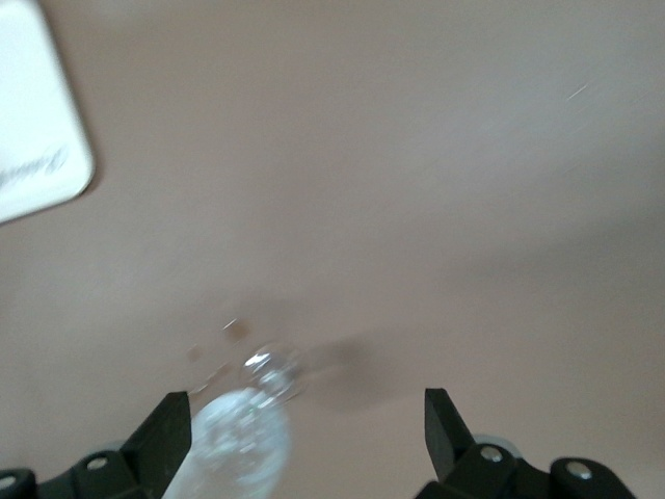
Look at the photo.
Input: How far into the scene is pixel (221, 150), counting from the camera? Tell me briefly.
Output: About 16.9 inches.
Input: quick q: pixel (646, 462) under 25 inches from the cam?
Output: yes
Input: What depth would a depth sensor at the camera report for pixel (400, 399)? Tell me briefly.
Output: Its depth is about 17.5 inches.
